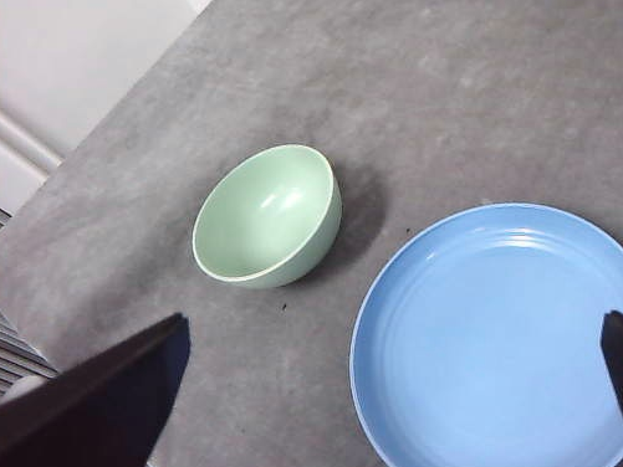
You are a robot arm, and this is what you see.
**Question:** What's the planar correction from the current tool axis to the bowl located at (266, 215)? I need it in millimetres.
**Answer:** left: 123 mm, then down: 140 mm

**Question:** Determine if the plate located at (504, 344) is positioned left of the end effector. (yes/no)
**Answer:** no

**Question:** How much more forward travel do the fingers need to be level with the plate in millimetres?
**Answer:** ~206 mm

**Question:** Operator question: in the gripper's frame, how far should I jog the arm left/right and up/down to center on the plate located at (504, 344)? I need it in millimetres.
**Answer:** right: 71 mm, then down: 154 mm

